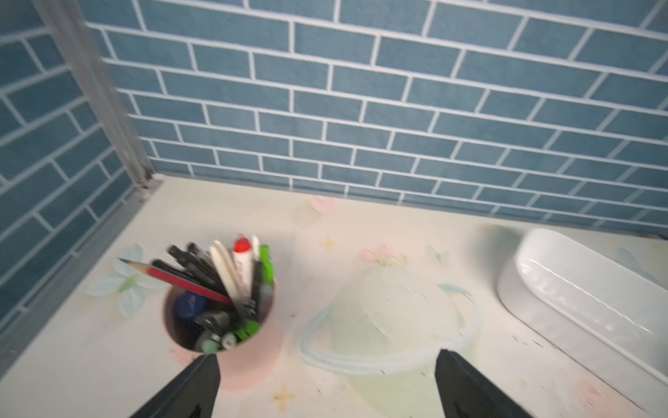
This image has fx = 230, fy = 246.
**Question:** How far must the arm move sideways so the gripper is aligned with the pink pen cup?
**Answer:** 6.9 cm to the left.

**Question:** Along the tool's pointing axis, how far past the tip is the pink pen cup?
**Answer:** 6.9 cm.

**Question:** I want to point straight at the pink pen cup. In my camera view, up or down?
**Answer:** Down.

